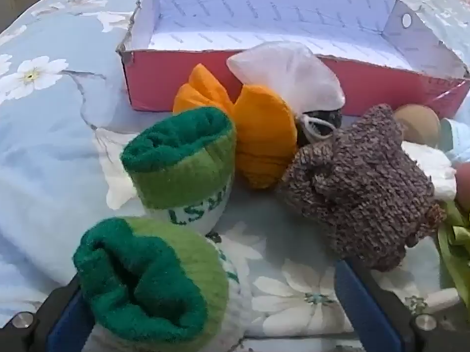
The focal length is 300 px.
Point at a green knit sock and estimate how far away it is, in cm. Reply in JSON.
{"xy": [178, 163], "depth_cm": 11.4}
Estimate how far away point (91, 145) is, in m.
0.176
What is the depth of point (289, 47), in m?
0.139
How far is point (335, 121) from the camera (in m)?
0.157
